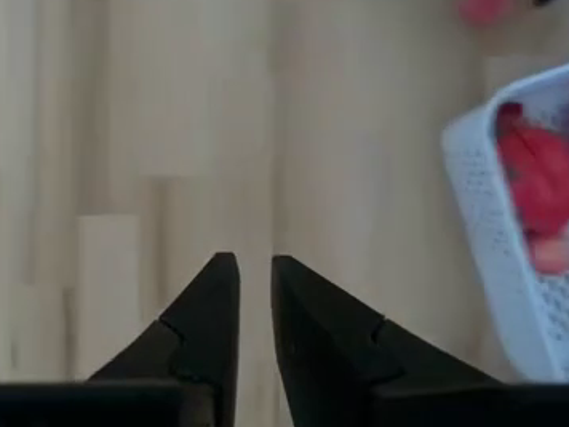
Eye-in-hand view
the spot at pixel 509,362 camera depth: 15 in.
the spot at pixel 390,120 depth from viewpoint: 14 in.
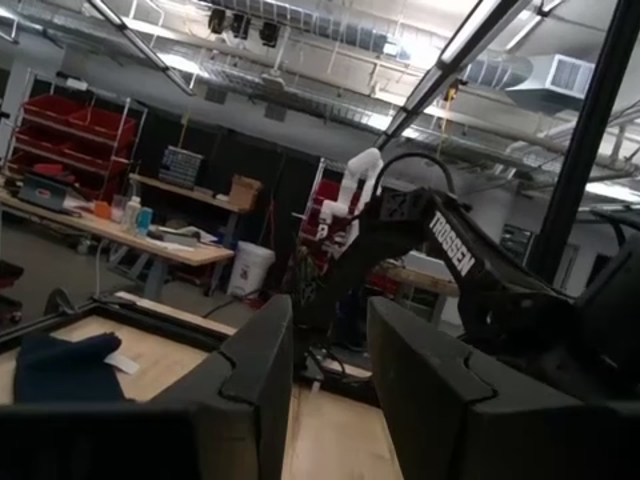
the spot at pixel 55,202 camera depth: 84 in.
the spot at pixel 70,356 depth from viewpoint: 21 in.
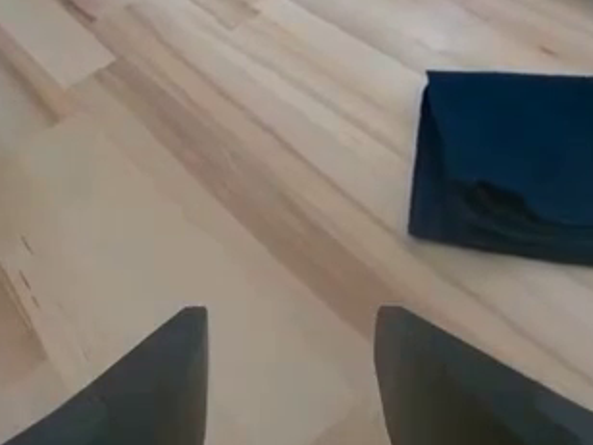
the spot at pixel 439,282 camera depth: 11 in.
the spot at pixel 409,110 depth from viewpoint: 14 in.
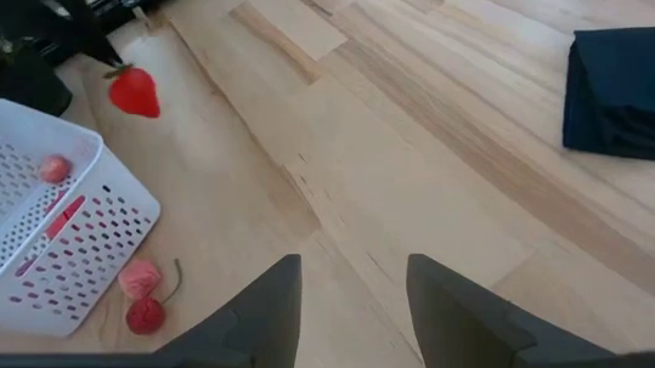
the spot at pixel 293,105 camera depth: 15 in.
the spot at pixel 71,6 depth from viewpoint: 11 in.
